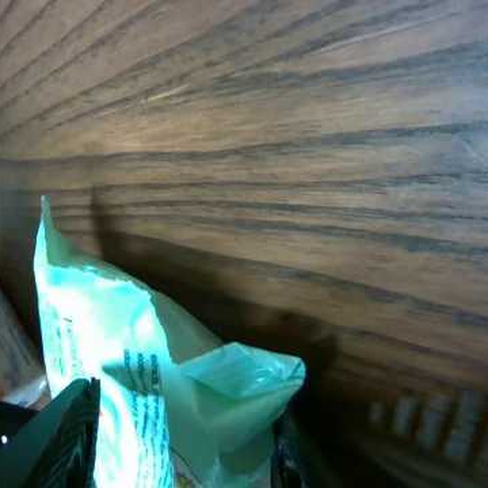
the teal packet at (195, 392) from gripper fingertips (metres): 0.015
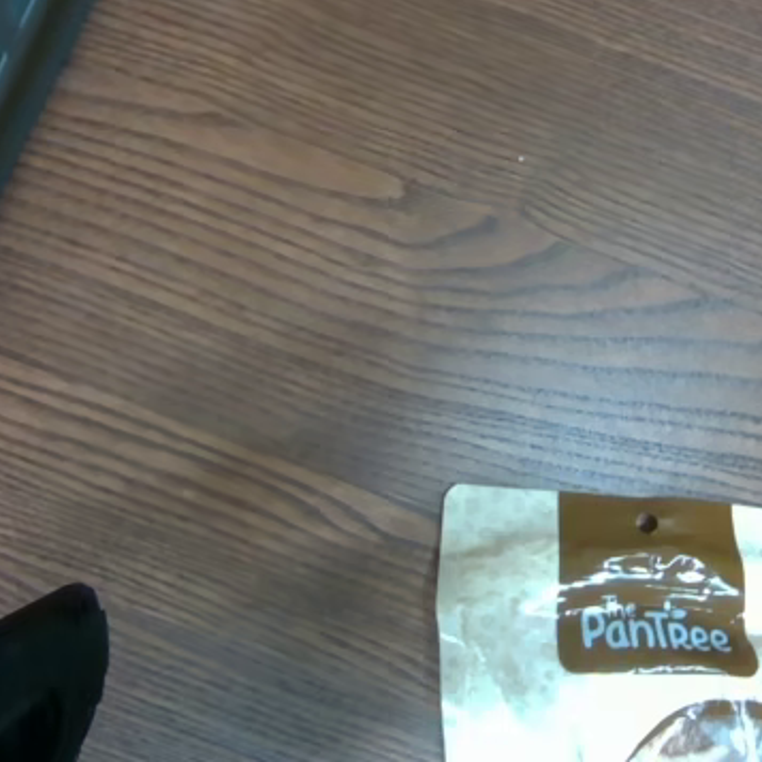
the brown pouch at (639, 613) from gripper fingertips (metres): 0.171
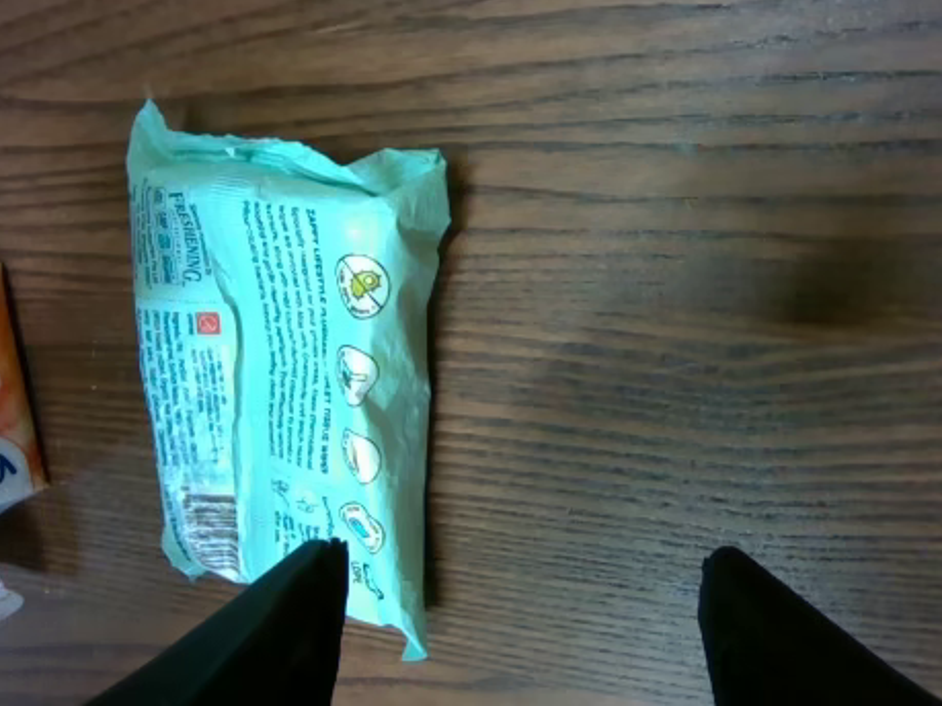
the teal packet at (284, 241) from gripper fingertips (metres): 0.082
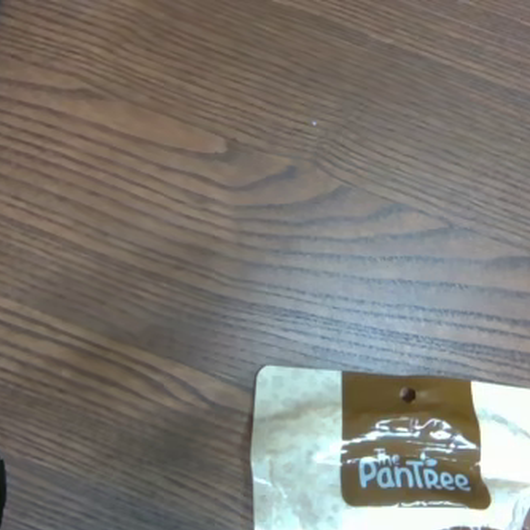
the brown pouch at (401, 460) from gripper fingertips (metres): 0.171
